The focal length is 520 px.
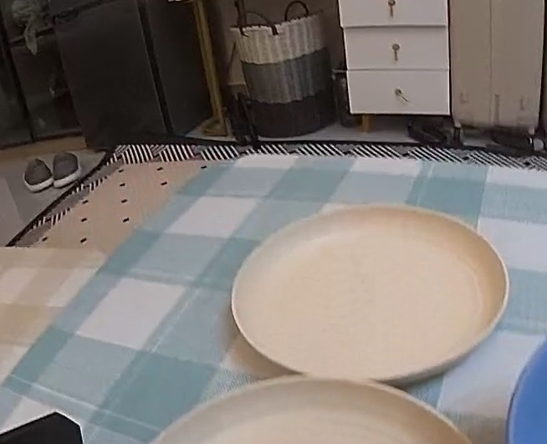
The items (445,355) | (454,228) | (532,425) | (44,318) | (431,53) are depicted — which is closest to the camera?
(532,425)

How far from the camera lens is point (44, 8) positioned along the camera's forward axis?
2.251 metres

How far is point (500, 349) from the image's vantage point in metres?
0.333

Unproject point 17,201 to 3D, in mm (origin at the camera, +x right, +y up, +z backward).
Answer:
(-1218, 142, -2224)

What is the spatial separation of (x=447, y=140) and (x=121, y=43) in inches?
55.73

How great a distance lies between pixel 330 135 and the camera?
6.756 feet

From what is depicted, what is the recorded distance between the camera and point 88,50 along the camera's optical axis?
217.9 centimetres

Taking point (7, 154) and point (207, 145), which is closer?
point (207, 145)

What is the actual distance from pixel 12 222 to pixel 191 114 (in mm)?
929

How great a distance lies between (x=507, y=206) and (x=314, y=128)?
1.650 m

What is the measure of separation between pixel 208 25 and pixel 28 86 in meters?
1.176

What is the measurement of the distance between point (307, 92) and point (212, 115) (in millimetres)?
586

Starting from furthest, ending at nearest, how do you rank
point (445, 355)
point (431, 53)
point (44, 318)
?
point (431, 53)
point (44, 318)
point (445, 355)

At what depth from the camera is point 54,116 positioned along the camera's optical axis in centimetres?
261.6

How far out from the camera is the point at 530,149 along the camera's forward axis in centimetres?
166.5

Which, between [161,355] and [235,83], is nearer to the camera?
[161,355]

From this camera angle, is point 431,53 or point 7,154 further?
point 7,154

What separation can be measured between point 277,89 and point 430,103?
59.7cm

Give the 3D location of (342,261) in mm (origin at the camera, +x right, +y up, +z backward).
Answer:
(61, -35, -454)

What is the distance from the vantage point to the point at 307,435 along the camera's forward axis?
0.291 meters

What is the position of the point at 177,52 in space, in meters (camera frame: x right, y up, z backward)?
(-0.439, 0.752, -2.162)

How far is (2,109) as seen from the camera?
8.947 feet

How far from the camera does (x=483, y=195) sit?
51.7cm
